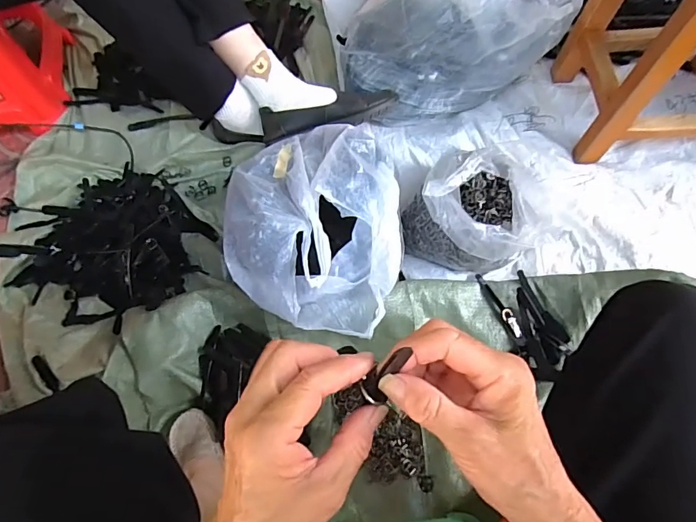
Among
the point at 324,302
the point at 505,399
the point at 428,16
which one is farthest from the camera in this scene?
the point at 428,16

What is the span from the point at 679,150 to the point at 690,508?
2.399 ft

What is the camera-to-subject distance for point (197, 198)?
0.824 m

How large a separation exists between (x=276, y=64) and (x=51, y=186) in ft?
1.588

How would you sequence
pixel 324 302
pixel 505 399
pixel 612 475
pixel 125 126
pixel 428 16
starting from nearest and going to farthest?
pixel 505 399 < pixel 612 475 < pixel 324 302 < pixel 428 16 < pixel 125 126

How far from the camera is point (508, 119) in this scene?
829 mm

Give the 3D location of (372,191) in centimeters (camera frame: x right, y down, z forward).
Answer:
(3.2, -9.8, 62.5)

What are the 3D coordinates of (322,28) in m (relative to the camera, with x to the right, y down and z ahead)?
(-0.057, -0.498, 0.942)

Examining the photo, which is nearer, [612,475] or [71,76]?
[612,475]

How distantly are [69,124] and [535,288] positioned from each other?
916 mm

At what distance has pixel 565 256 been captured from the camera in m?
0.766

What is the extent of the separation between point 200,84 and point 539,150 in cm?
60.4

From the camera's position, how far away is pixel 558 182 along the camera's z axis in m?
0.771

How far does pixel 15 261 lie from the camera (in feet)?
2.462

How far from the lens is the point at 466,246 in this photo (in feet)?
2.108

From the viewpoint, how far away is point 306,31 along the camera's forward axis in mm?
953

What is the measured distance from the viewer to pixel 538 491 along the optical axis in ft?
0.734

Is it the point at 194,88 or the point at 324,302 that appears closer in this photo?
the point at 324,302

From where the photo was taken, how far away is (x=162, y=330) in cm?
65.2

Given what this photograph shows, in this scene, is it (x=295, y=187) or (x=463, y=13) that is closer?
(x=295, y=187)

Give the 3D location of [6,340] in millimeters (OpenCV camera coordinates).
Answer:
(-558, 130, 702)

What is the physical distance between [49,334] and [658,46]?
97.8 cm

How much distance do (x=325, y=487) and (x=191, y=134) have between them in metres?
0.776
